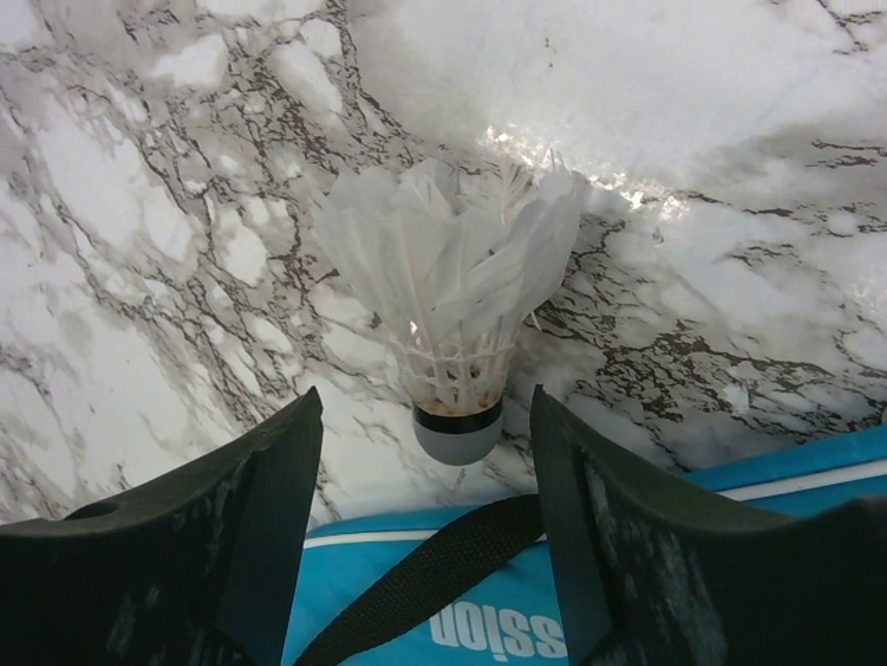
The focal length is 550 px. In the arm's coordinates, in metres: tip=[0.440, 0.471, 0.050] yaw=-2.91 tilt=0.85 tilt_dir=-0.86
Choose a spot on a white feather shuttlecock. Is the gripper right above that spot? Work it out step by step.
White feather shuttlecock: at (451, 292)
Going straight down, the gripper lands at: (424, 407)
Offset right in the image ≈ 0.020 m
Offset up in the image ≈ 0.033 m
Image right, in the arm's axes = (cos(yaw), sin(yaw)) = (cos(-2.91), sin(-2.91)) = (-0.973, -0.230)
Image up, in the arm's axes = (-sin(yaw), cos(yaw)) = (0.230, -0.973)
Move = offset right * image right + offset up * image up = 0.020 * (-0.973, -0.230) + 0.033 * (0.230, -0.973) = (-0.012, -0.037) m
Target = tip + move = (0.440, 0.471) + (-0.012, -0.037) = (0.428, 0.434) m
Length of the move = sqrt((-0.012)^2 + (-0.037)^2) = 0.039 m
Lined up (within 0.02 m)? 0.039 >= 0.02, so no
